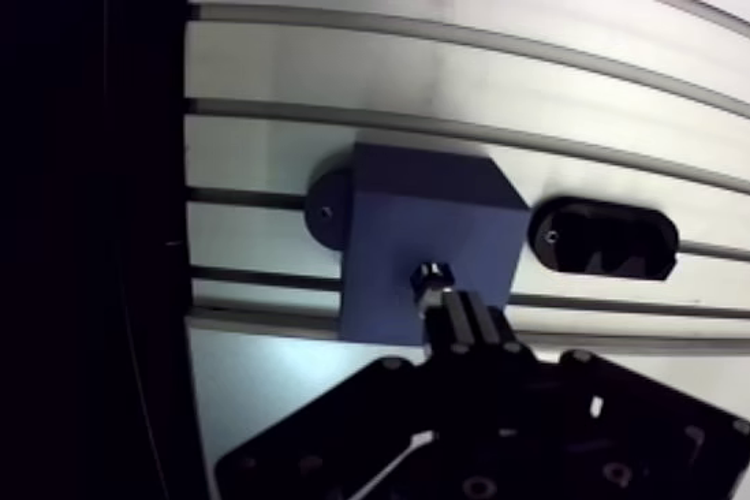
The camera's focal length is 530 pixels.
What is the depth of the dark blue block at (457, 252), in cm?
22.9
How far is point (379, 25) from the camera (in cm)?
24.2
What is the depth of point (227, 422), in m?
0.345
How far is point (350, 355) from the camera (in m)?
0.321
